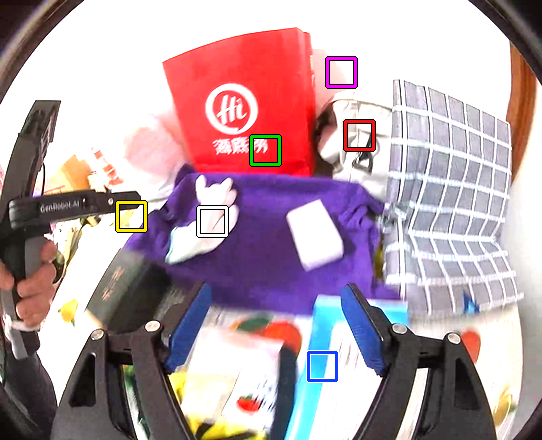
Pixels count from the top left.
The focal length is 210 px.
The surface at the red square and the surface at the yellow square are four hundred seventy millimetres apart.
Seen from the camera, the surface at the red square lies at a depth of two hundred seventy-six millimetres.
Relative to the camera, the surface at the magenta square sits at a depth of two hundred eighty-seven millimetres.
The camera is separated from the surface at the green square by three hundred nineteen millimetres.
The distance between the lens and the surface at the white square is two hundred ninety-eight millimetres.
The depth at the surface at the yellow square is three hundred eighty millimetres.
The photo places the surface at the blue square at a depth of one hundred thirty-two millimetres.
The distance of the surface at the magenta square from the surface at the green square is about two hundred thirteen millimetres.
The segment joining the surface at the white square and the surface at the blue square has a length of two hundred thirty-nine millimetres.
